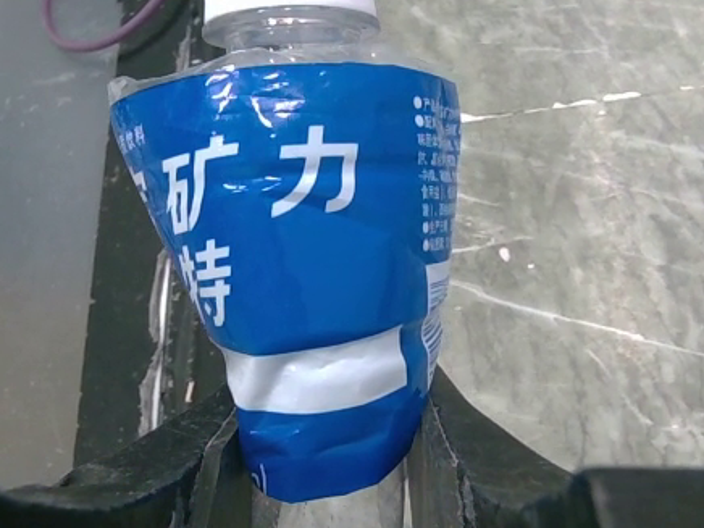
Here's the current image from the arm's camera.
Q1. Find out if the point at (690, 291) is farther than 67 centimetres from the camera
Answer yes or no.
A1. No.

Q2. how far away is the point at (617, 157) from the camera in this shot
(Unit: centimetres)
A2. 33.7 centimetres.

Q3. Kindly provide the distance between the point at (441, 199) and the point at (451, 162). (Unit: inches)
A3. 0.4 inches.

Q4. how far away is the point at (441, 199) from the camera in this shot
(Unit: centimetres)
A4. 10.5 centimetres.

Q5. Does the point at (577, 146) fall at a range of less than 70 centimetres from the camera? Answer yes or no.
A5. Yes.

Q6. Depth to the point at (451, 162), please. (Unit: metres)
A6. 0.110 metres.

